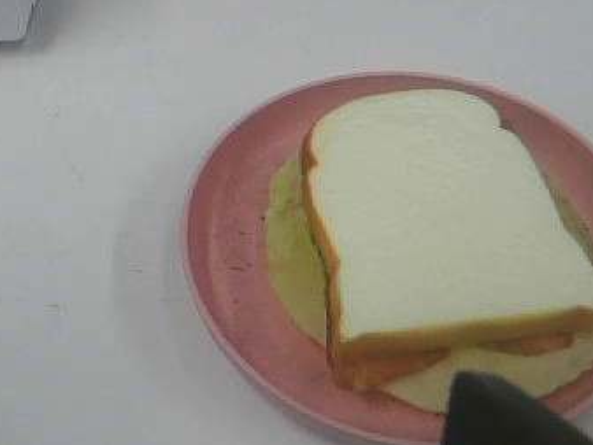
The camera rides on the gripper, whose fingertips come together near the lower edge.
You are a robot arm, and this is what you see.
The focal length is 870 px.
The sandwich @ [444, 232] is positioned to the gripper's right.
The approach depth from the fingertips to the round pink plate @ [218, 247] is about 27.9 cm.
With respect to the gripper tips, the lateral displacement of the round pink plate @ [218, 247] is 2.2 cm to the right.
Along where the gripper points, the separation between its tips and the sandwich @ [444, 232] is 23.4 cm.
